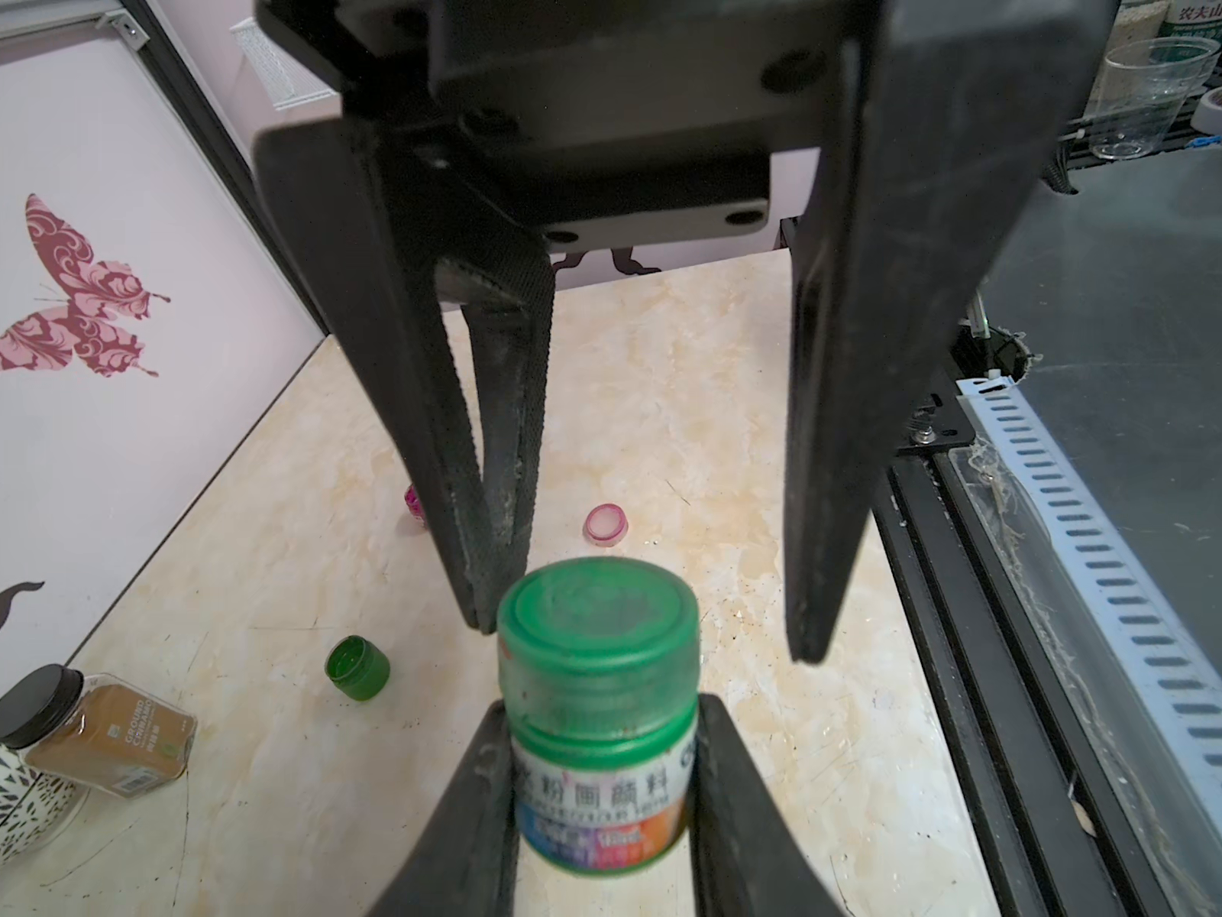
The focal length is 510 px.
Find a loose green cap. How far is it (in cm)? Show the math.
Position in the image: (357, 667)
Edge pixels: (335, 647), (381, 690)
Span in pixels = sqrt((381 - 335)**2 + (690 - 647)**2) = 63 px
True span ~ 4.4 cm
Distance from the camera = focal length * true span / span in pixels = 510 * 4.4 / 63 = 35.6 cm
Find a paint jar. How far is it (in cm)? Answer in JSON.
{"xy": [599, 802], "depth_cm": 7.7}
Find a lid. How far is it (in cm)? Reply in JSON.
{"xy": [599, 615], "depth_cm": 8.3}
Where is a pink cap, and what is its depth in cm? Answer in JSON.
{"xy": [605, 526], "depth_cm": 42.1}
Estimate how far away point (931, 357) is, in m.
0.063
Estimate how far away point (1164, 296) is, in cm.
44.5
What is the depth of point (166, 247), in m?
0.642
